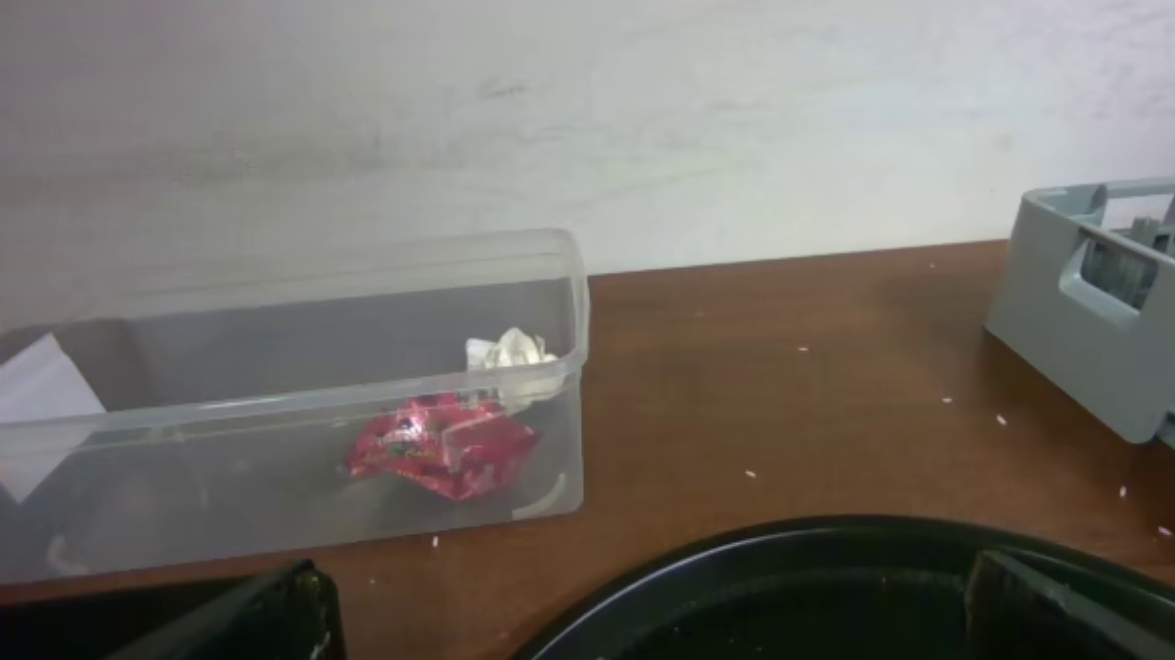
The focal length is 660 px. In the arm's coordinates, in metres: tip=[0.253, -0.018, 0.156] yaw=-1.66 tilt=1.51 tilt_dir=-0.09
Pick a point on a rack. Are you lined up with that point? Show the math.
Rack: pixel (1137, 296)
Spot straight below the gripper: below the picture
Error right in the picture ≈ 0.274 m
Error up in the picture ≈ 0.274 m
Picture right, in the arm's axes = (cos(yaw), sin(yaw)) = (cos(-1.66), sin(-1.66)) = (-0.089, -0.996)
Picture up, in the arm's axes = (-sin(yaw), cos(yaw)) = (0.996, -0.089)
Move = error right * picture right + error up * picture up = 0.274 * (-0.089, -0.996) + 0.274 * (0.996, -0.089) = (0.249, -0.297) m
Goal = tip + move = (0.253, -0.018) + (0.249, -0.297) = (0.502, -0.315) m
Distance to move = sqrt(0.249^2 + (-0.297)^2) = 0.388 m
Lined up (within 0.02 m)? 0.388 >= 0.02, so no
